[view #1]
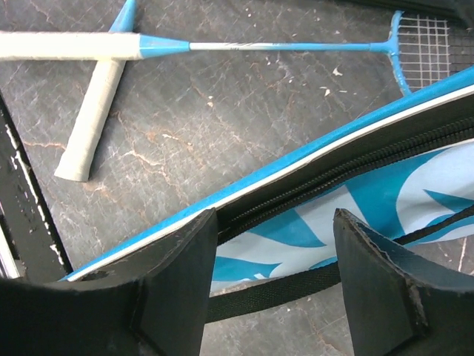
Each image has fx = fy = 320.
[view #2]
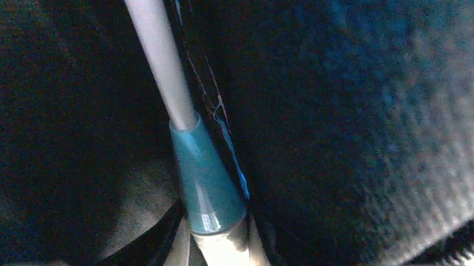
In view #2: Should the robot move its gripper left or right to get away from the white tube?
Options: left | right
right
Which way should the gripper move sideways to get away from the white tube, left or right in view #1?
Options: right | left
right
